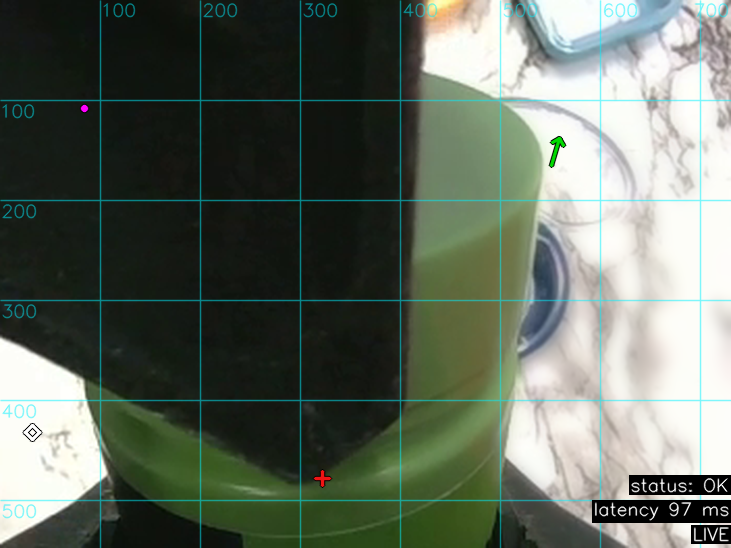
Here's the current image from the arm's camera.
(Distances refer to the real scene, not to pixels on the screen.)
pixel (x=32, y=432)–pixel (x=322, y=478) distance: 0.296 metres
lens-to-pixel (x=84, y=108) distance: 0.043 metres
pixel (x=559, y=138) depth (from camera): 0.381 metres
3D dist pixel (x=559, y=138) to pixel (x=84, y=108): 0.357 metres
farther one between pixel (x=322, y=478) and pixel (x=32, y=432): Pixel (x=32, y=432)
